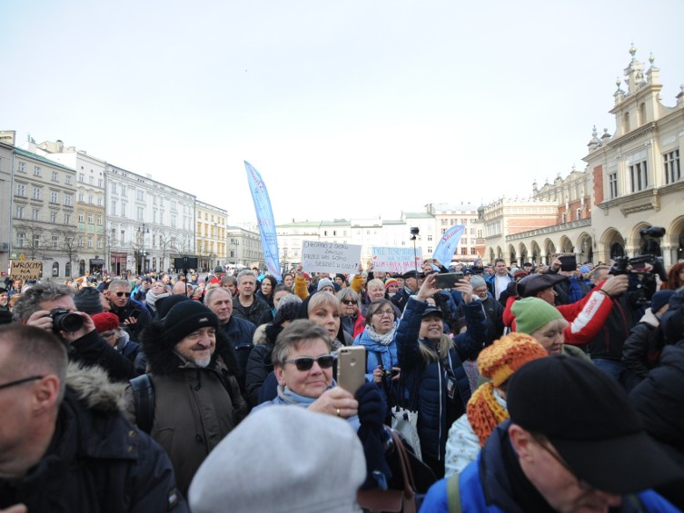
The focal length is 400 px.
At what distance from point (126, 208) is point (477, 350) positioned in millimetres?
70524

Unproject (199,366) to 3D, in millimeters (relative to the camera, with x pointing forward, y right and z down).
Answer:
(2650, -949, 733)

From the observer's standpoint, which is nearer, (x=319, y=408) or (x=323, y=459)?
(x=323, y=459)

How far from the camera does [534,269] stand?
15907mm

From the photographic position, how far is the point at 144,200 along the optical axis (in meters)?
67.8

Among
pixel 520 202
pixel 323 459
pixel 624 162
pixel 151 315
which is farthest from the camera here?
pixel 520 202

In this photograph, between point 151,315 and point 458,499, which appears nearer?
point 458,499

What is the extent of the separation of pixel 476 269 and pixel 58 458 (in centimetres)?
1048

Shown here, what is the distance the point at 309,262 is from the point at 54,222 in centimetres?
5633

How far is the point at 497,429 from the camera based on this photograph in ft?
4.77

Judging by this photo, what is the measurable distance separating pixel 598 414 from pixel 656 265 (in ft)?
12.4

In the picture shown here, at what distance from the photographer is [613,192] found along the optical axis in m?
30.6

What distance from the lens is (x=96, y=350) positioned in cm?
265

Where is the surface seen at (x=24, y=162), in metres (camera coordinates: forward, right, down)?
(47.42, -37.67, -11.21)

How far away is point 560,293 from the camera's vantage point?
6.35m

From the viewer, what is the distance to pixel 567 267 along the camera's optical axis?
269 inches

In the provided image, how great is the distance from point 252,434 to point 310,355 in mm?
1273

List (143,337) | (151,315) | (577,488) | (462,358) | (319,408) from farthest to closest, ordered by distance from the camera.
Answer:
(151,315) > (462,358) > (143,337) > (319,408) > (577,488)

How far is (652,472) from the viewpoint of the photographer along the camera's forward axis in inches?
43.9

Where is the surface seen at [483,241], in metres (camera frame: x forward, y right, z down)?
(66.55, 23.82, -2.42)

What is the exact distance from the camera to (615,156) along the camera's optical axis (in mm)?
30456

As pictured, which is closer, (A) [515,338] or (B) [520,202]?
(A) [515,338]

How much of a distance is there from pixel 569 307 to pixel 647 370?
1234mm
